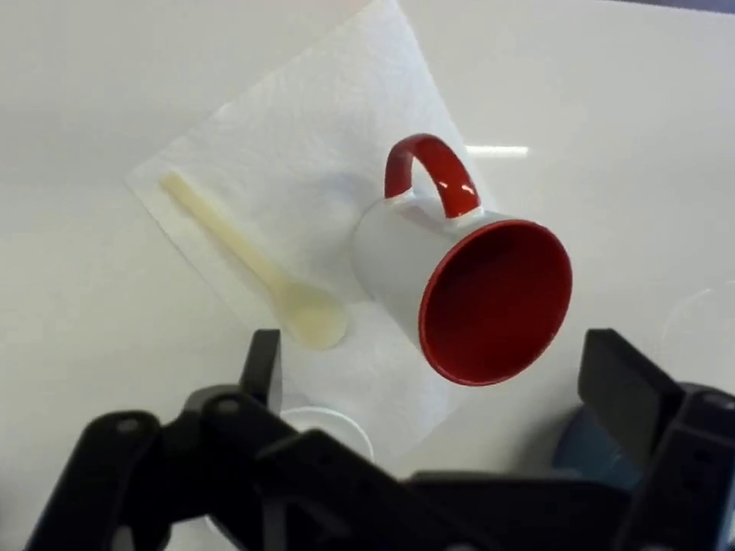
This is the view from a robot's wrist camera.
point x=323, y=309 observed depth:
361 mm.
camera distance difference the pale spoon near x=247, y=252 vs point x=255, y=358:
191 mm.
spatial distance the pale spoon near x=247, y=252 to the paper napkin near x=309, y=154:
69 mm.
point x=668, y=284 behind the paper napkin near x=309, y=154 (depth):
157 mm.
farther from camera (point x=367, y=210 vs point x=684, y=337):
Point x=684, y=337.
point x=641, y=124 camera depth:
415 mm.
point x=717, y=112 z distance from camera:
438 mm.
